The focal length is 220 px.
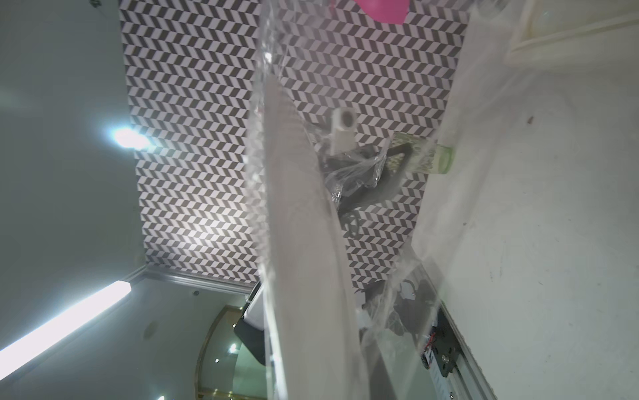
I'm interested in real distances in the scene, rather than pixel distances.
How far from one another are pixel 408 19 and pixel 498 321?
590mm

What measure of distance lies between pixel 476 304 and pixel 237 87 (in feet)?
2.182

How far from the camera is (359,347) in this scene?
0.265ft

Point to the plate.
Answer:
(304, 242)

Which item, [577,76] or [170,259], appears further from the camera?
[170,259]

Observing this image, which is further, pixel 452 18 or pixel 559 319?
pixel 452 18

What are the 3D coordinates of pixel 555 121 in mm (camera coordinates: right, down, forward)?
(251, -82, 242)

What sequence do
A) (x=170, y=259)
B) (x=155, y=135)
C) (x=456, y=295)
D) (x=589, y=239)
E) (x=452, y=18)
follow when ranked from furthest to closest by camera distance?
(x=170, y=259), (x=155, y=135), (x=452, y=18), (x=456, y=295), (x=589, y=239)

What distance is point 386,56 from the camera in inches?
21.54

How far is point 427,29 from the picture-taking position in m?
0.525

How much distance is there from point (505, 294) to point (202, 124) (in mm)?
726

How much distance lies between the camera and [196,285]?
0.759 meters

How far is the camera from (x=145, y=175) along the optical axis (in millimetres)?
674

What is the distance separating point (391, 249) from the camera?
27.01 inches

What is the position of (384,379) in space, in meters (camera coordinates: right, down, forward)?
(0.017, 0.047, 0.064)

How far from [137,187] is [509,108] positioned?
92.4 centimetres

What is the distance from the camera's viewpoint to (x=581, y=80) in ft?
0.722

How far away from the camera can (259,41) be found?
1.727ft
